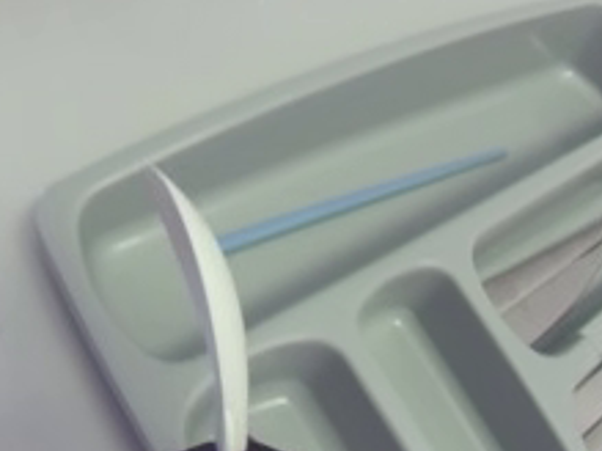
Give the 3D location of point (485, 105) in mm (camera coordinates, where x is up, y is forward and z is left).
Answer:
(69, 342, -105)

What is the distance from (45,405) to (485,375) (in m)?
0.162

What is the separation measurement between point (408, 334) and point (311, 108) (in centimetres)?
9.9

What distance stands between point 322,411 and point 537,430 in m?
0.080

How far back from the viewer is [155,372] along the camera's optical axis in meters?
0.189

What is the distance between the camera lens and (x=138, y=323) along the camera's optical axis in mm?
230

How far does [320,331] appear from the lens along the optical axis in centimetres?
20.3

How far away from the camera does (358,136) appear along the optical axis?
29.6 cm

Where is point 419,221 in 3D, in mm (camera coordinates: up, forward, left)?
(2, 285, -54)

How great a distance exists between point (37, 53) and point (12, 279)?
13.0cm

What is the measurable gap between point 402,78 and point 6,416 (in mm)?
220

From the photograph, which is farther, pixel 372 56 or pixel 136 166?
pixel 372 56

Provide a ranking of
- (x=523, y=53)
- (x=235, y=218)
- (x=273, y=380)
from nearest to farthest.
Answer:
(x=273, y=380) < (x=235, y=218) < (x=523, y=53)

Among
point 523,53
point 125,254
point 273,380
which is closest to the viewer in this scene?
point 273,380

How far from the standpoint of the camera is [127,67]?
0.299m

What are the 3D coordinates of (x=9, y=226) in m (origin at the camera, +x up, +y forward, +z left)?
(0.001, 0.239, 0.120)

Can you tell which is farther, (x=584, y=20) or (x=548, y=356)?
(x=584, y=20)

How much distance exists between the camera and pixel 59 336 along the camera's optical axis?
0.220m

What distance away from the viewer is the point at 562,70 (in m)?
0.377

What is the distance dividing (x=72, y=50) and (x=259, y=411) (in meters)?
0.204

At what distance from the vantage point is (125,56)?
303mm

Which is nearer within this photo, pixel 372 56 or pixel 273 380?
pixel 273 380

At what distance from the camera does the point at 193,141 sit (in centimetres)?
23.3
